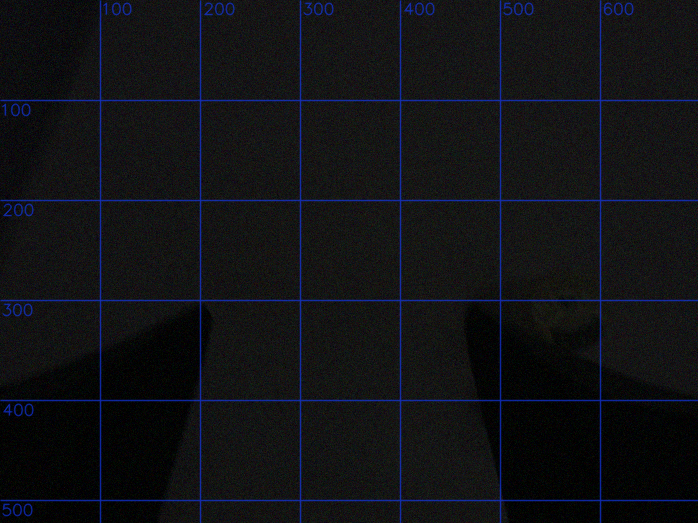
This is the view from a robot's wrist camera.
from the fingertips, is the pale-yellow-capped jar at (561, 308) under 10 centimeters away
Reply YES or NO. NO.
